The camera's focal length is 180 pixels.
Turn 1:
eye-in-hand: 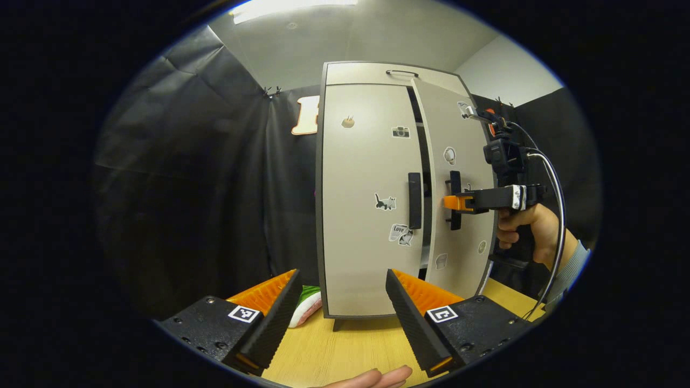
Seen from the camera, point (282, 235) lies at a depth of 32.3 inches.
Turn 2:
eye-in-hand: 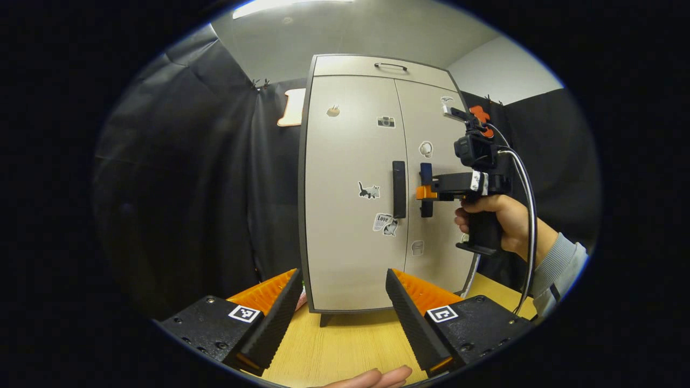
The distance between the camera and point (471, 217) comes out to 8.5 inches.
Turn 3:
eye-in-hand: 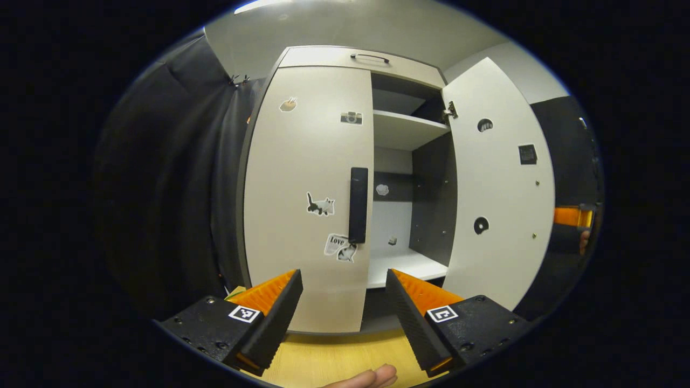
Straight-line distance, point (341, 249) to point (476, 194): 12.2 inches.
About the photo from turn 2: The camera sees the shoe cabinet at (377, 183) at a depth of 15.2 inches.
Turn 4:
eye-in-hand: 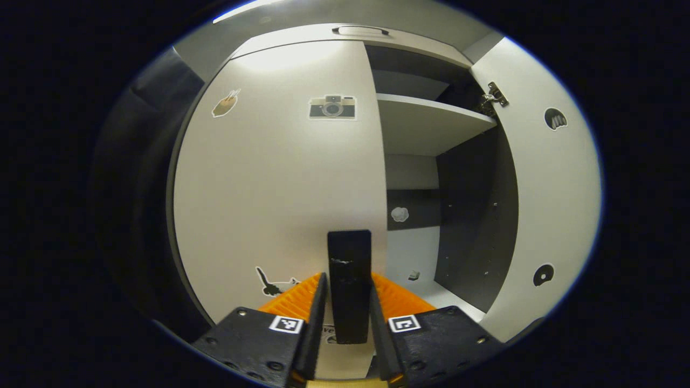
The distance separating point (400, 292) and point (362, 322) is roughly 1.9 inches.
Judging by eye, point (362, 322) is 4.1 inches from the camera.
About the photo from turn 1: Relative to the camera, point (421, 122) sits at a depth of 15.5 inches.
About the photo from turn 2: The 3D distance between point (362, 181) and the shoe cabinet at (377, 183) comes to 1.4 inches.
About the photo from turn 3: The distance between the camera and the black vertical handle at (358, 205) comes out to 11.1 inches.
